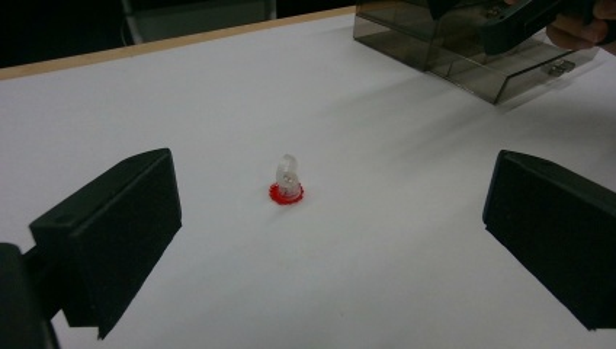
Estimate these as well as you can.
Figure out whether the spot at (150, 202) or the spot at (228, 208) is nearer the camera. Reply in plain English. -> The nearer one is the spot at (150, 202).
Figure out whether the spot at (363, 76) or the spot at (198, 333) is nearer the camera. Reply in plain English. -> The nearer one is the spot at (198, 333).
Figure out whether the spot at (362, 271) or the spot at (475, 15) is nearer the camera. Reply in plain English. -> The nearer one is the spot at (362, 271).
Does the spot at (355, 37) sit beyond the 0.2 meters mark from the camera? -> Yes
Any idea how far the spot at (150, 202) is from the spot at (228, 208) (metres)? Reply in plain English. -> 0.143 meters
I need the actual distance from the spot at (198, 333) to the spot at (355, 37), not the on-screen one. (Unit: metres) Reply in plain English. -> approx 0.439 meters
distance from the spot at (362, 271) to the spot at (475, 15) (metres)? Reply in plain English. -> 0.358 meters
